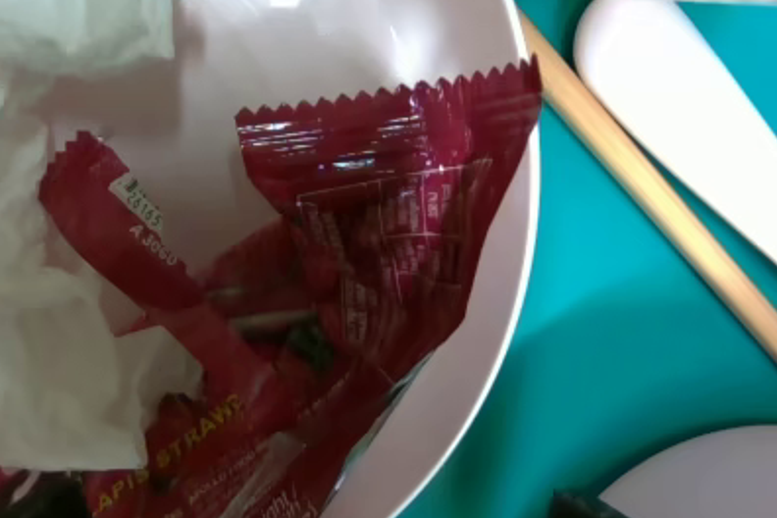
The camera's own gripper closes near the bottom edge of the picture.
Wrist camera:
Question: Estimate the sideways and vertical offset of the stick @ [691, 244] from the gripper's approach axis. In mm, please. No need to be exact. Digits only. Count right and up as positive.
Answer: 80, 21

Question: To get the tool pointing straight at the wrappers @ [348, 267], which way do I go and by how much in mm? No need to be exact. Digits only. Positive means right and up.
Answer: 5, 30

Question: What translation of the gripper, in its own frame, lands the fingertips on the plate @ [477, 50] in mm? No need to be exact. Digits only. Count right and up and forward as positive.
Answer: 27, 61, 43

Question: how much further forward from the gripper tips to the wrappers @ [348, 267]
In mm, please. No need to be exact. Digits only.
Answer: 22

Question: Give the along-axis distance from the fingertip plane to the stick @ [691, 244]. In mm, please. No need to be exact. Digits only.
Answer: 55

